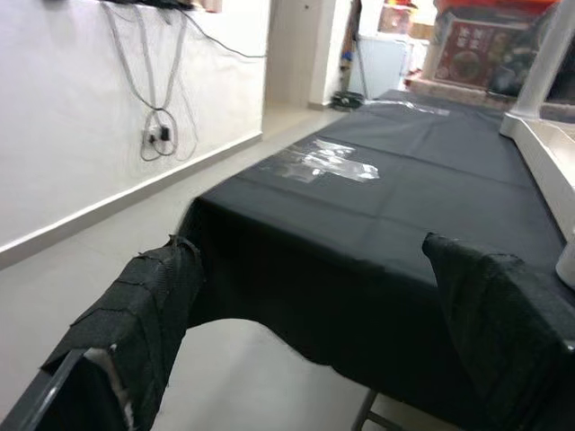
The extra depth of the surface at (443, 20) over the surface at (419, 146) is 70.8 cm.
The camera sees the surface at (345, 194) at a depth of 35.9 cm.
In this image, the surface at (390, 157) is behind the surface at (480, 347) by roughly 39.3 cm.
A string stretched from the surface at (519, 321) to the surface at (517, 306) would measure 0.3 cm.
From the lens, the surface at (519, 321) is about 6.7 cm away.
